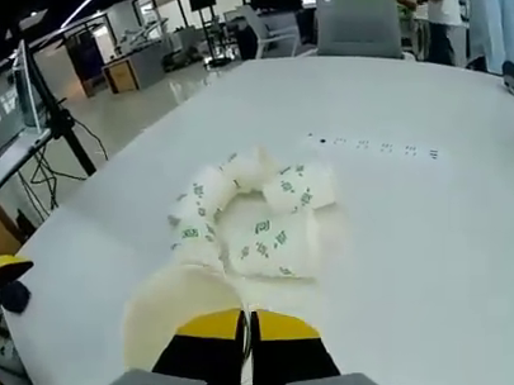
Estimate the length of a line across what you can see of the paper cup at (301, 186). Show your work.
Real size ~ 8.5 cm
Edge pixels: (263, 193), (333, 182)
Size in pixels = sqrt((333 - 263)**2 + (193 - 182)**2) = 71 px
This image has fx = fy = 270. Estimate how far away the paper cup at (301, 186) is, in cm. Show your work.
Distance = focal length * real size / size in pixels = 270 * 8.5 / 71 = 32.3 cm
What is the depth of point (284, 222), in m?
0.26
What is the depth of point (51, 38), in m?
4.38
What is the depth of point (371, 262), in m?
0.26
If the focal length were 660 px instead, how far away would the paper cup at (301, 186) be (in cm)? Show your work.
Distance = focal length * real size / size in pixels = 660 * 8.5 / 71 = 79.0 cm
